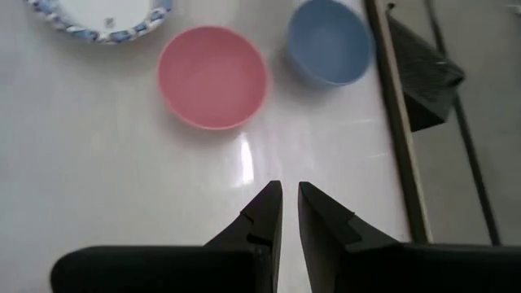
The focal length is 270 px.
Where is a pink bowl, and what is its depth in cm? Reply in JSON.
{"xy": [212, 69], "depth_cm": 41.3}
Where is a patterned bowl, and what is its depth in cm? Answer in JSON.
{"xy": [103, 21], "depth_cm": 38.6}
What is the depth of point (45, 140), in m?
0.355
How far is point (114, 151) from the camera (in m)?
0.375
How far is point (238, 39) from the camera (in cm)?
38.5
